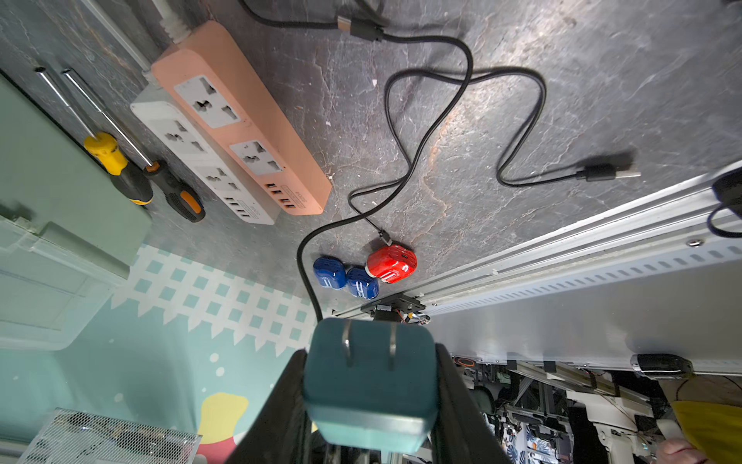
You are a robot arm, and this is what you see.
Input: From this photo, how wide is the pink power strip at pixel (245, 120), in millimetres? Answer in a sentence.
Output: The width of the pink power strip at pixel (245, 120) is 56 millimetres.
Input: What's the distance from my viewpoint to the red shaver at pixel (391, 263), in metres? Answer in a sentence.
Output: The distance from the camera to the red shaver at pixel (391, 263) is 0.337 metres.
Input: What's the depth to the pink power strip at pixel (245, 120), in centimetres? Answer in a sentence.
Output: In this image, the depth of the pink power strip at pixel (245, 120) is roughly 18.5 centimetres.
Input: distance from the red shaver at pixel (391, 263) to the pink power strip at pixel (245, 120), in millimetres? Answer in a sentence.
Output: The actual distance between the red shaver at pixel (391, 263) and the pink power strip at pixel (245, 120) is close to 225 millimetres.
